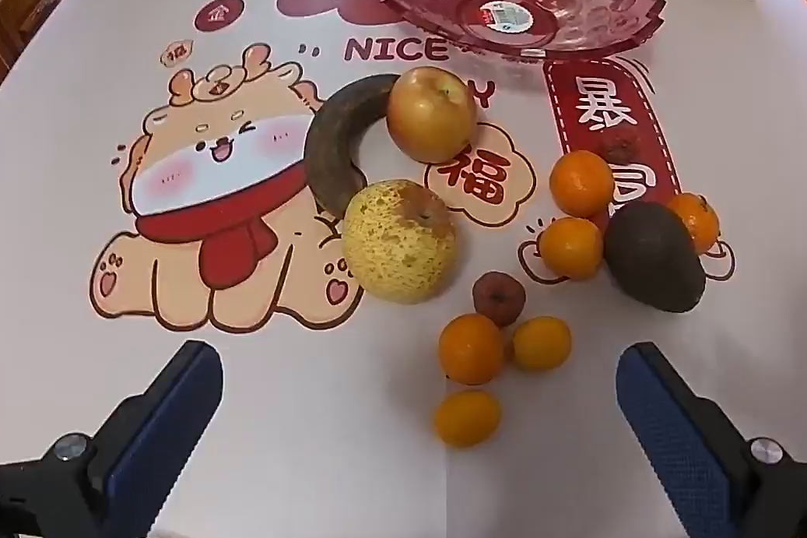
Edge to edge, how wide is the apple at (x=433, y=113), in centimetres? 6.2 centimetres.
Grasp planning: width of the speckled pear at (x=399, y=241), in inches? 2.5 inches.
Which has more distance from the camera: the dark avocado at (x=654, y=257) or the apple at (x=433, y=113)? The apple.
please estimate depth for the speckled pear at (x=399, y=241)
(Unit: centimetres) 24.8 centimetres.
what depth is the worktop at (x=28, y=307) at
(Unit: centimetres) 27.8 centimetres.
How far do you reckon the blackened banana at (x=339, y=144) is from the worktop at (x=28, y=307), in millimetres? 281 millimetres.
